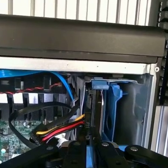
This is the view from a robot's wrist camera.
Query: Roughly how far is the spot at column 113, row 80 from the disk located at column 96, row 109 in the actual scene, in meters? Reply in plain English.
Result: Looks like 0.037 meters.
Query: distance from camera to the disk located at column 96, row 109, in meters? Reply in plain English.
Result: Depth: 0.186 meters.
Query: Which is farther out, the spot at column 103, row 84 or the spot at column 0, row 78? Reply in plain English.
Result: The farther one is the spot at column 0, row 78.
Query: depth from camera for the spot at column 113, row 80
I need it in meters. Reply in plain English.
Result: About 0.187 meters.
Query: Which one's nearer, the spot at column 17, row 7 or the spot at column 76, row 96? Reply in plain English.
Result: Going with the spot at column 76, row 96.
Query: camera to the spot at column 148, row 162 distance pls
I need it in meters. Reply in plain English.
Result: It's about 0.093 meters away.
